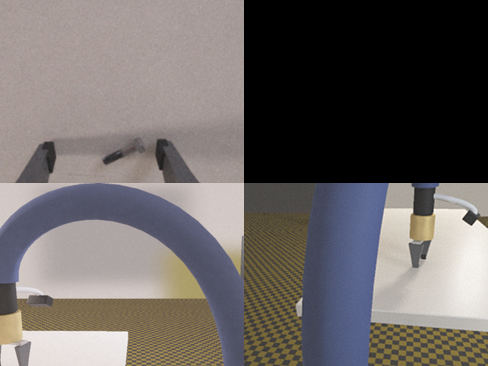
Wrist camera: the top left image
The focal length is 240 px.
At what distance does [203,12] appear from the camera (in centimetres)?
12.5

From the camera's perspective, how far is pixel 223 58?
0.453 ft

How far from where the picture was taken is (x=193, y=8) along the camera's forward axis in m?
0.123

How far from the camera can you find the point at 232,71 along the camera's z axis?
143mm

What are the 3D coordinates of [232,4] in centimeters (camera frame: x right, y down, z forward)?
(5.5, -4.3, 12.5)

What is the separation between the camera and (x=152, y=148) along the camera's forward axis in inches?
6.49

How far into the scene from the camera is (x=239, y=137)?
167 millimetres

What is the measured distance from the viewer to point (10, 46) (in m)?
0.123

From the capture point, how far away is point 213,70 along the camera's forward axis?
0.141m

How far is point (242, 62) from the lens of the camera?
14.0 centimetres
